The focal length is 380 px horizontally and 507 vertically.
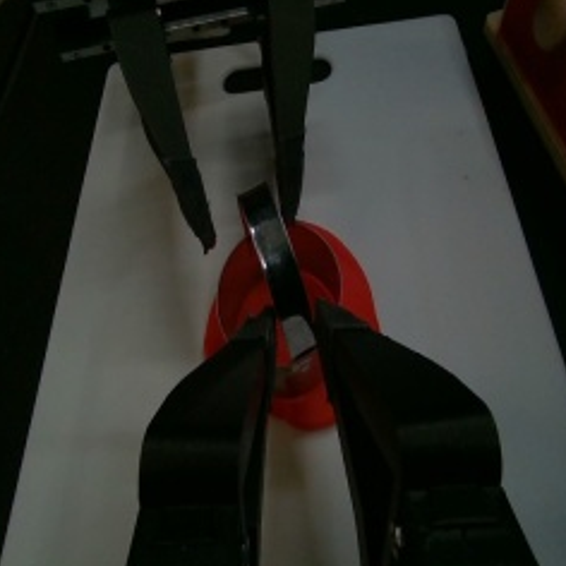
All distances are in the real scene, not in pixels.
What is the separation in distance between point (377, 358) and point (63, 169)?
0.840 feet

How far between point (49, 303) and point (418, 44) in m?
0.287

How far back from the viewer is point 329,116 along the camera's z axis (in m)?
0.259

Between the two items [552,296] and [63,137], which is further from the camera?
[63,137]

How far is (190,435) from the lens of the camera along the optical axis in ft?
0.237

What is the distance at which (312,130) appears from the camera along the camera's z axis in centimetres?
25.6

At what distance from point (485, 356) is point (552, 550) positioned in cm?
6.4

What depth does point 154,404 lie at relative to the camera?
0.632ft

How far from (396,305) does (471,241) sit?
5.4cm

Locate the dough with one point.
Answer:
(339, 284)

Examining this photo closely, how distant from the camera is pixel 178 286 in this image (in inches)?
8.58

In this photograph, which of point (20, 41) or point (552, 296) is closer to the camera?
point (552, 296)

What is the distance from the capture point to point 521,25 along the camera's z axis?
238 millimetres

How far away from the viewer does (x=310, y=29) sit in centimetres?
16.3

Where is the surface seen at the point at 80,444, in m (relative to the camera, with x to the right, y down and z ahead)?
(-0.103, 0.062, 0.188)

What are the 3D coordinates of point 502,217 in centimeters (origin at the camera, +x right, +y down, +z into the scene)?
(12.7, -2.9, 21.8)

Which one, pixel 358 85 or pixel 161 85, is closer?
pixel 161 85

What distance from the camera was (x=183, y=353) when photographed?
202mm
